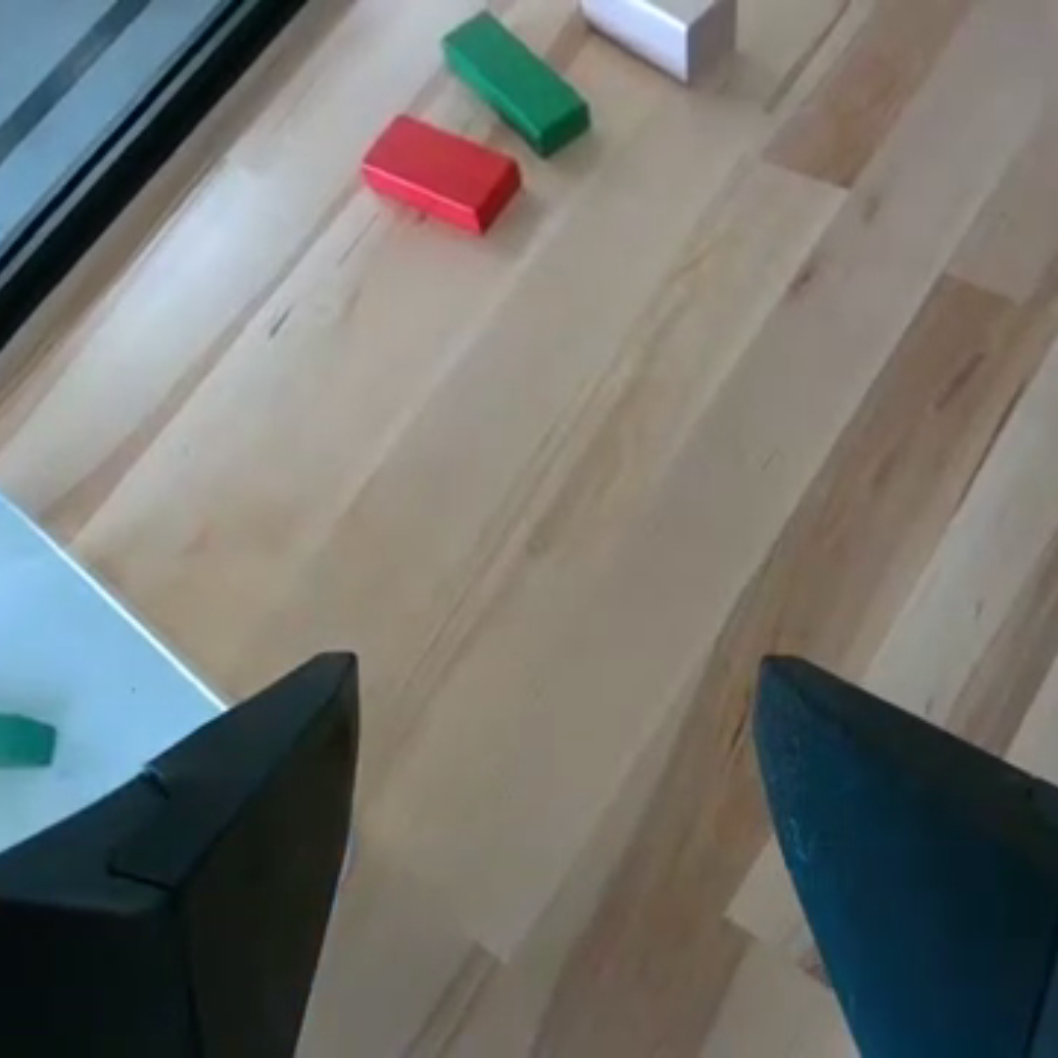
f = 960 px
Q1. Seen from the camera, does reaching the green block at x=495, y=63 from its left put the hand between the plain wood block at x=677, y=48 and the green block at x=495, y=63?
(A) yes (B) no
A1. B

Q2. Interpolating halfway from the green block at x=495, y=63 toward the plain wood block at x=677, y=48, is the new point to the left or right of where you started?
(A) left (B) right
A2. B

